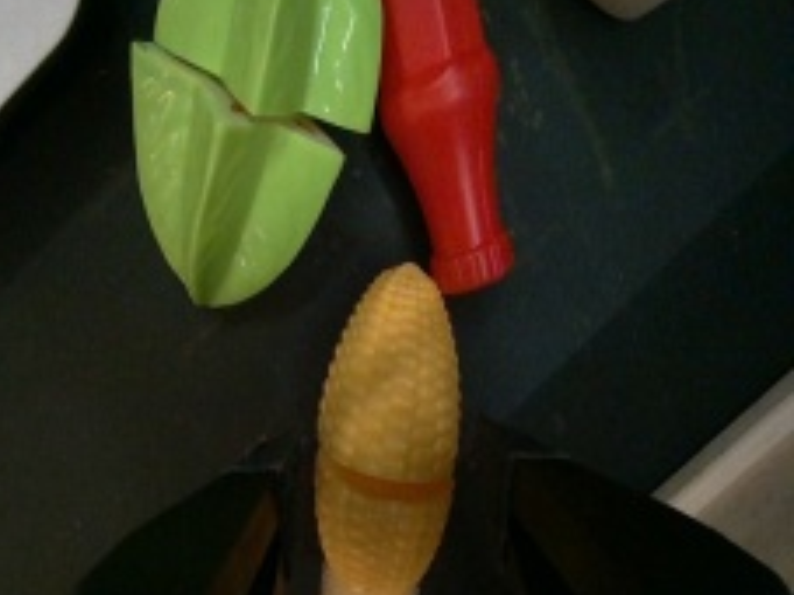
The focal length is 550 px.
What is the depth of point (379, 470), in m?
0.14
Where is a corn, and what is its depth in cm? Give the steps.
Position in the image: (386, 439)
Endpoints: (316, 456), (456, 456)
Span in pixels = 456 - 316 = 140 px
True span ~ 3.6 cm
Depth = focal length * true span / span in pixels = 550 * 3.6 / 140 = 14.1 cm
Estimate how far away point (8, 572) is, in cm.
17.8
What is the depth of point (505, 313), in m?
0.17
